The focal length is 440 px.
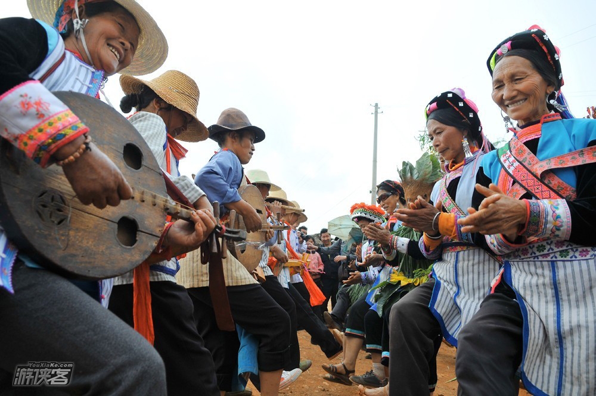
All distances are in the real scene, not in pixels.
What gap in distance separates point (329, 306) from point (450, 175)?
14321mm

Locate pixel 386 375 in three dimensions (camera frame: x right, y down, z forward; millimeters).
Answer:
(959, 1921, 4812)

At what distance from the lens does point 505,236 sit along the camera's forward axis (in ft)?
7.79

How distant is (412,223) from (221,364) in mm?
2239

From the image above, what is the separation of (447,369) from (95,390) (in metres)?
6.08

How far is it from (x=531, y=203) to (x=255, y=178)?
5.66 m

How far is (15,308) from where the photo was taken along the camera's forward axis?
1.43 m

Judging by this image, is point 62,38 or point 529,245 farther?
point 529,245

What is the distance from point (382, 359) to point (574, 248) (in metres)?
2.36

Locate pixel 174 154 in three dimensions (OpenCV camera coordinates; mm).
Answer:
(-823, -291, 2955)

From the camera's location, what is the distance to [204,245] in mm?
2615

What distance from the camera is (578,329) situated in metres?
2.04

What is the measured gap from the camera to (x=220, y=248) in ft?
8.64

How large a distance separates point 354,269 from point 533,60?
244 inches

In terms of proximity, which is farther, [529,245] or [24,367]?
[529,245]

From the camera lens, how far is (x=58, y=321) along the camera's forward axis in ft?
4.76

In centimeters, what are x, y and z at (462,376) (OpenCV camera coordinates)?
(80, 87, 216)

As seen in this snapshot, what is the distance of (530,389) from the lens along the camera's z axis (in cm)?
218

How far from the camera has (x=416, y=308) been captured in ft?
9.59

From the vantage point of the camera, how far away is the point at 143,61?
2.96 meters

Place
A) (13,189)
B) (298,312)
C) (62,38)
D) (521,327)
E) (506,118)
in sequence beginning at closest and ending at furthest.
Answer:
(13,189)
(62,38)
(521,327)
(506,118)
(298,312)

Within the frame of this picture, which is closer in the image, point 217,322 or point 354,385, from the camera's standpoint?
point 217,322

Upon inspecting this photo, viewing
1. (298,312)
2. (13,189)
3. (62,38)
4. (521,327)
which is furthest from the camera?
(298,312)
